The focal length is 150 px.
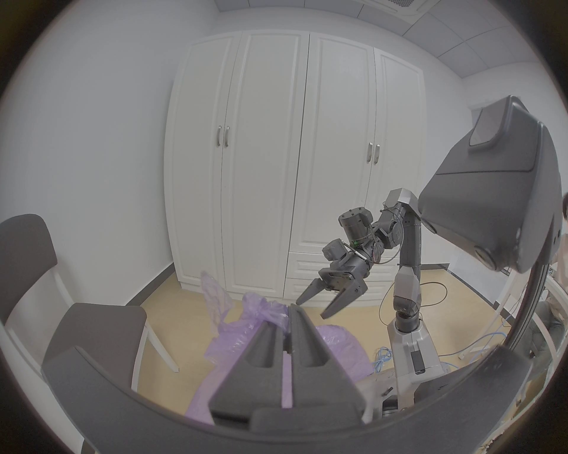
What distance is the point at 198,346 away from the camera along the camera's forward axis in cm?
63.2

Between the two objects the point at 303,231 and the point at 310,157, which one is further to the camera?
the point at 303,231

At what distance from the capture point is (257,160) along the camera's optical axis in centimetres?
73.0

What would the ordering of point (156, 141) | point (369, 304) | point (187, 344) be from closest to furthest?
point (187, 344)
point (156, 141)
point (369, 304)

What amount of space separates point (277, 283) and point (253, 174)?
669 mm

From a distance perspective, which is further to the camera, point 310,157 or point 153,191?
point 153,191

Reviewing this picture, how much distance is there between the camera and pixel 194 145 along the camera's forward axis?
2.306ft

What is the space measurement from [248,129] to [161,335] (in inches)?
48.89

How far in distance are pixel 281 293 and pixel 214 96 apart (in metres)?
1.255

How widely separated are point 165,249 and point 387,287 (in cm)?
179.2

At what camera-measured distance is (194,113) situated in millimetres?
644

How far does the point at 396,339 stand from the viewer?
373 millimetres

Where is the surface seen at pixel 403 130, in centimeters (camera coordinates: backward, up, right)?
(-64.9, 56.6, 70.1)

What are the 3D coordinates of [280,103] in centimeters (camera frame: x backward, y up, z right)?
(-63.5, 62.2, -1.2)

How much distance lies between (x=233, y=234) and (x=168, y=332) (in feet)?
2.377

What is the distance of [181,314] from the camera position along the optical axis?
0.804m

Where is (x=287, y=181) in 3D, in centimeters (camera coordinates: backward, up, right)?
(-75.9, 23.1, 2.4)

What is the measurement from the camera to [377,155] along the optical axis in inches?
27.79

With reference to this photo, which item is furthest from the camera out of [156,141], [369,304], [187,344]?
[369,304]

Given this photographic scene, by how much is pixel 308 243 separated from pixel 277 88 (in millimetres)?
859

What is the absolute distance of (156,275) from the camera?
3.186ft

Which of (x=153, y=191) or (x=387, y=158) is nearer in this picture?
(x=387, y=158)

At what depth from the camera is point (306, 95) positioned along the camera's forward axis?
0.619 m
